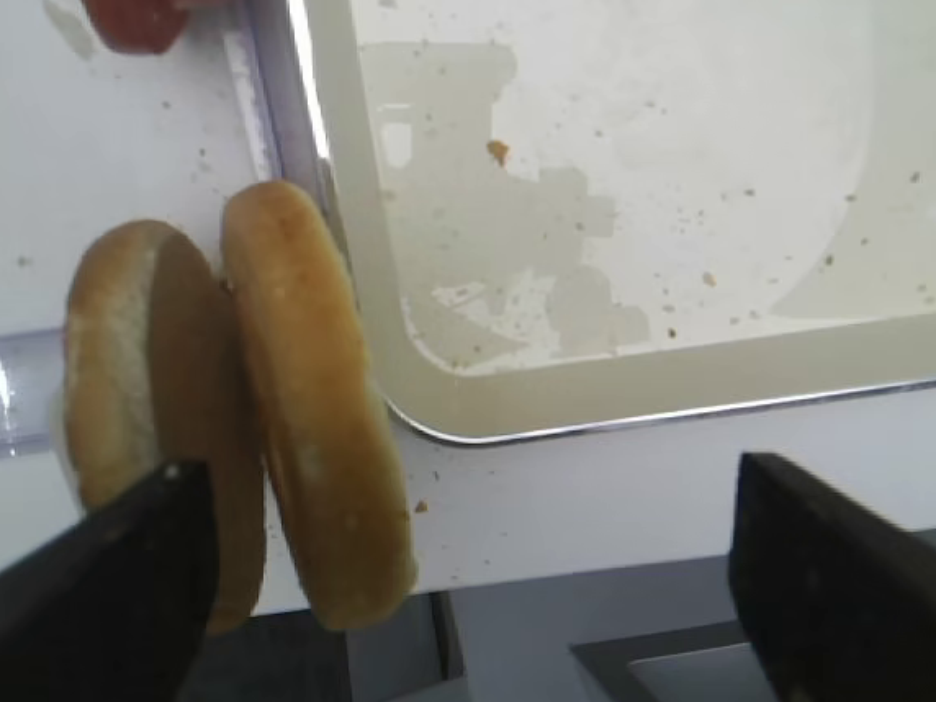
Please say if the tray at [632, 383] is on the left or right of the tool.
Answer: Right.
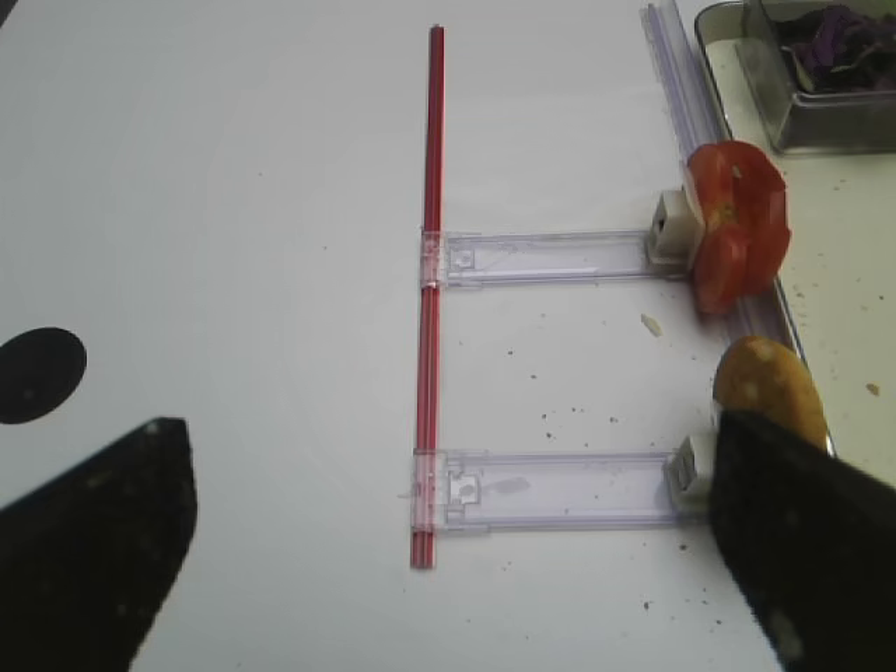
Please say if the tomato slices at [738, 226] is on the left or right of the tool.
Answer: Right.
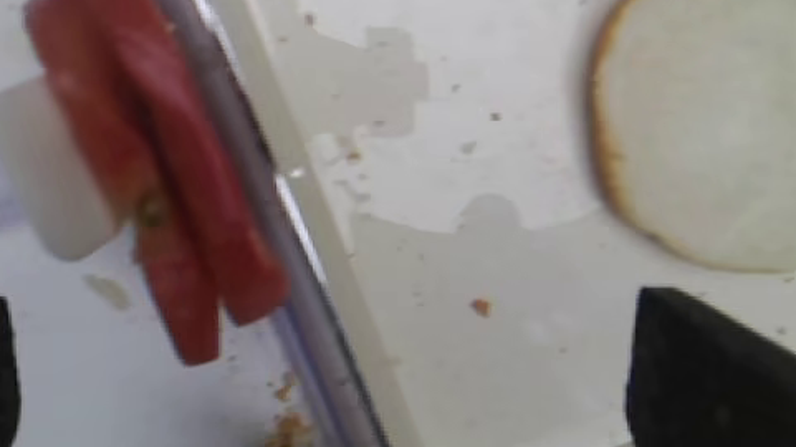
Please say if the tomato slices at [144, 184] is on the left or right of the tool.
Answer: Left.
